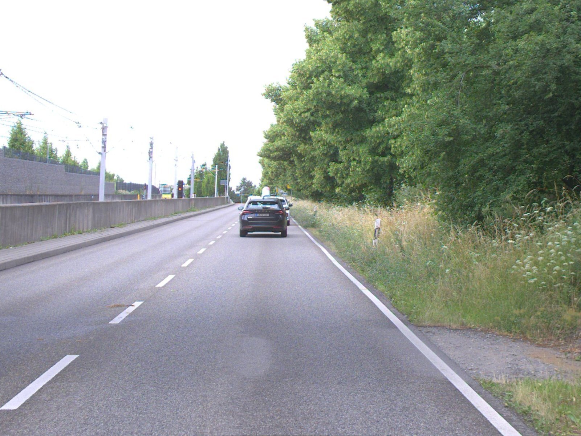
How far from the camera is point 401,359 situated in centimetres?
1168

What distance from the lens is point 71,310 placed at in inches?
644

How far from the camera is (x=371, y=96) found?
39332mm

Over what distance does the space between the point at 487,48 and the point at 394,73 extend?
680 inches

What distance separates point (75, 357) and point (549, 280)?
23.7 feet

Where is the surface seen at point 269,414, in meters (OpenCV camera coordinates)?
(-0.14, 1.37, 8.75)

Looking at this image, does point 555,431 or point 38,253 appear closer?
point 555,431

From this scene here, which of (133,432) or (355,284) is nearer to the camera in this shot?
(133,432)

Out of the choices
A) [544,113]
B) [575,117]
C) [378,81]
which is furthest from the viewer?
[378,81]

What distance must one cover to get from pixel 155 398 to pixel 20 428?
4.76ft

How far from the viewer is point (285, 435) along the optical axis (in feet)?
26.4

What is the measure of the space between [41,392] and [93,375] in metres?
0.98

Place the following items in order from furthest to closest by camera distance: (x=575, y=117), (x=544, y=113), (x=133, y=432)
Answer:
(x=544, y=113) > (x=575, y=117) > (x=133, y=432)

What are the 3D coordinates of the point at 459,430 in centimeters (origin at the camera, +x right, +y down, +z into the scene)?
(112, 140, 824)

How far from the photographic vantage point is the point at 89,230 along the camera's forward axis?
4089 centimetres

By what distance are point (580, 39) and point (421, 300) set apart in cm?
477

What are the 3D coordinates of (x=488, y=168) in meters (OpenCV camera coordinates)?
(3.45, -0.86, 21.69)

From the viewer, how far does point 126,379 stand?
409 inches

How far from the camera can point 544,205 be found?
69.4ft

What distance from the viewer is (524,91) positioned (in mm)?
19876

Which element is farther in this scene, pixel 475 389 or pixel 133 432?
pixel 475 389

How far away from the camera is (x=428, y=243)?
23386 mm

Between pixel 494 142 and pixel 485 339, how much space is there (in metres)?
7.27
